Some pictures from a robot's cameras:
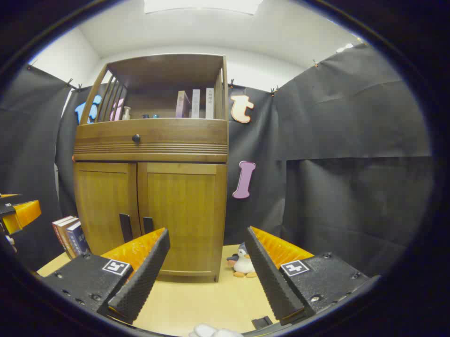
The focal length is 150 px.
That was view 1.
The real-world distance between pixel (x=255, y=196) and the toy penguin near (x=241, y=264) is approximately 640 millimeters.
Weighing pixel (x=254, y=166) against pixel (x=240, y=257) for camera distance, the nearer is pixel (x=240, y=257).
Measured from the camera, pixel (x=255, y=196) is 1128 millimeters away.
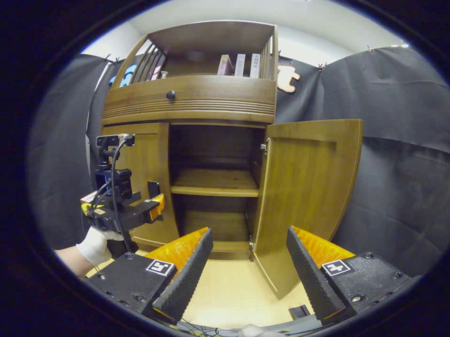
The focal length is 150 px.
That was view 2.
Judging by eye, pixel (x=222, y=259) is 558 millimeters from the camera.
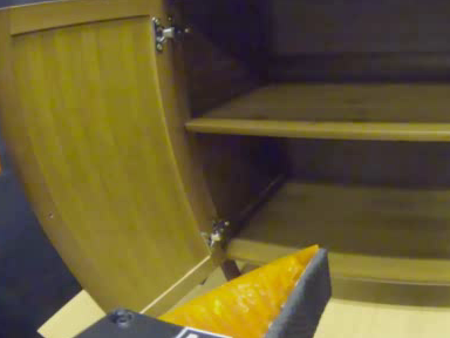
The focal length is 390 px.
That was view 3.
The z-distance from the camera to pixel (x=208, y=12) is 606 millimeters.
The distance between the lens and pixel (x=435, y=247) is 572 millimeters.
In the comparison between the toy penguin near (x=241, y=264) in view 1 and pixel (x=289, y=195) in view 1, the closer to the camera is the toy penguin near (x=241, y=264) in view 1.
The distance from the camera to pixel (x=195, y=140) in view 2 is 740 millimeters.
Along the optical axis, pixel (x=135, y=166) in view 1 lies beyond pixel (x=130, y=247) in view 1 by 319 millimeters.
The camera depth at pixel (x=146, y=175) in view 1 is 415 millimeters.
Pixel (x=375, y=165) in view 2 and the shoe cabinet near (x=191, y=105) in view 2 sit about 849 millimeters from each other.
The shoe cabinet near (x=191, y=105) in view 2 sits 365 millimeters from the camera.
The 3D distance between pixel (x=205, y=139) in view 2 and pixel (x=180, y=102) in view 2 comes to 383 millimeters.
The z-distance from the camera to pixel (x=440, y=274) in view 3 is 507 millimeters.
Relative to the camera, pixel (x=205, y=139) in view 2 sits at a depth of 743 millimeters.
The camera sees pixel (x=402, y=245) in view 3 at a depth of 604 millimeters.
